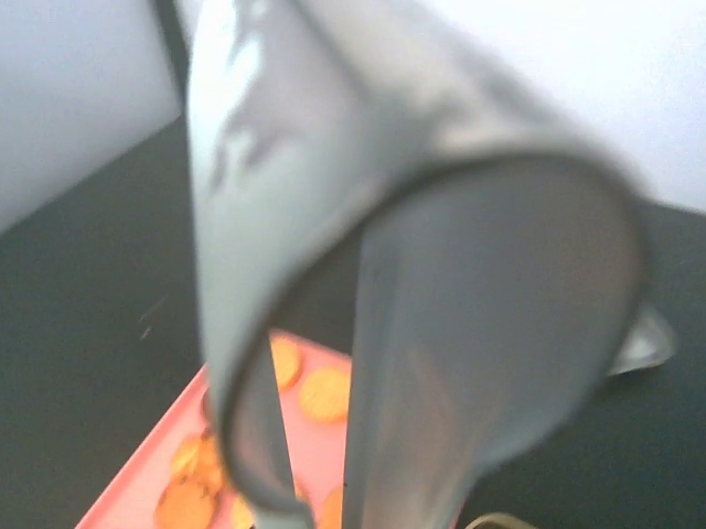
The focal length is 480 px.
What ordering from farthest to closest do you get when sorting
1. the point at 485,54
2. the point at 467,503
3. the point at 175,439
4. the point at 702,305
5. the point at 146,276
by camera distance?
the point at 485,54, the point at 146,276, the point at 702,305, the point at 175,439, the point at 467,503

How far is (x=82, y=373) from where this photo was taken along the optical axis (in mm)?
401

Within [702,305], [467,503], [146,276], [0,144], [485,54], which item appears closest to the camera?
[467,503]

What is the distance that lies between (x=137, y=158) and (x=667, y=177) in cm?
66.9

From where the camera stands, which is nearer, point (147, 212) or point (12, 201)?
point (147, 212)

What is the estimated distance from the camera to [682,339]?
40.8cm

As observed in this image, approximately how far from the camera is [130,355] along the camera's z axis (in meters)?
0.41

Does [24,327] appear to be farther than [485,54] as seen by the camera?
No

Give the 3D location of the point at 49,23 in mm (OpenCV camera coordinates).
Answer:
(-394, -313, 593)

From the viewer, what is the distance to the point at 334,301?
45.2 cm

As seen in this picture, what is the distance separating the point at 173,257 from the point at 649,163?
1.764 feet

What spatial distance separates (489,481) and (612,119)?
419 millimetres

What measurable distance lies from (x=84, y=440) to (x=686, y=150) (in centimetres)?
64.0

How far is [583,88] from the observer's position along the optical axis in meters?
0.53

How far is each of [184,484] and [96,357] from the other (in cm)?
16.4

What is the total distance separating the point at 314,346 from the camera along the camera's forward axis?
41.2 cm

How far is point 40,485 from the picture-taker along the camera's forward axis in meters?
0.33

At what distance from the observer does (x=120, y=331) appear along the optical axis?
434 millimetres

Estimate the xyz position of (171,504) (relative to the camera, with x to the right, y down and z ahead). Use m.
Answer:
(-0.121, 0.159, 0.308)

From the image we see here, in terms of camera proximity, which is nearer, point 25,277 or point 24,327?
point 24,327

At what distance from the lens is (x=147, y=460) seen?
341mm

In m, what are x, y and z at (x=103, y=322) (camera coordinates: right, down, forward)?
(-0.239, 0.055, 0.442)

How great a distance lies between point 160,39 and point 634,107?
2.217 ft
